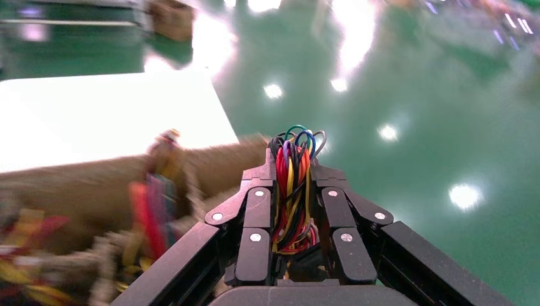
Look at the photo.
Prompt: what depth is point (520, 207) at
In centimeters, please. No need to be exact.
Response: The camera is 167 cm from point (520, 207).

Prompt: Do you think point (398, 160) or point (139, 142) is closer to the camera?
Response: Point (139, 142) is closer.

Prompt: How far from the camera would you say point (437, 95) is? In centimeters, please. No need to be exact.
Response: It's 254 cm away.

Prompt: distance camera point (230, 89)
In centimeters, please. No need to be exact.
Response: About 206 cm from the camera.

Prompt: Distance between point (139, 142) and point (330, 72) please
In centimeters, please. No need to be exact.
Response: It's about 216 cm.

Prompt: Point (230, 97): less than 100 cm from camera?
Response: Nope.

Prompt: How far off is point (330, 72) from whoever took this picture? In centimeters, please. No need to be exact.
Response: I'd estimate 253 cm.

